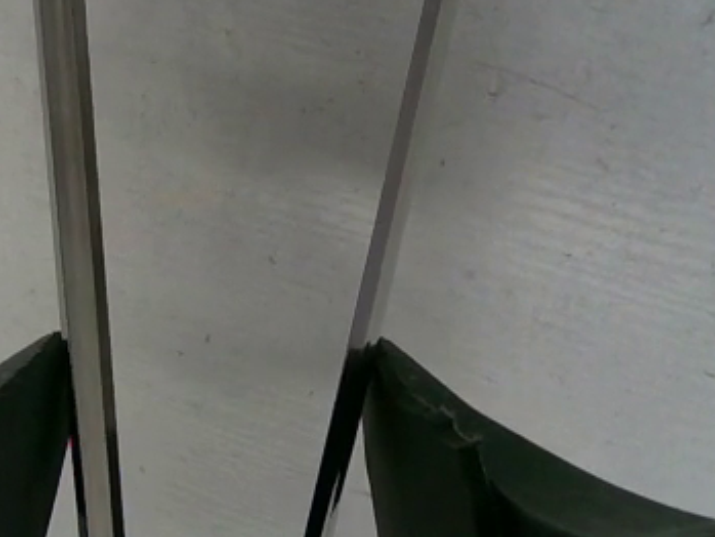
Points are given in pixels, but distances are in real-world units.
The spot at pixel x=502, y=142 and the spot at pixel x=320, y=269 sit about 5.9 centimeters from each other.
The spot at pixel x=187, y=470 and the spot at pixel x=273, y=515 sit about 3.2 centimeters from each other.
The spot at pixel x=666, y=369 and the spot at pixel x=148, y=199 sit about 14.7 centimeters from each other.
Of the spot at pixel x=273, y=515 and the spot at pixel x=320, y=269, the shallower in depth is the spot at pixel x=320, y=269.
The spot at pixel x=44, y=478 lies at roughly 12.4 centimeters from the camera.
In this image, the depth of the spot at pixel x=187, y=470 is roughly 26.1 centimeters.
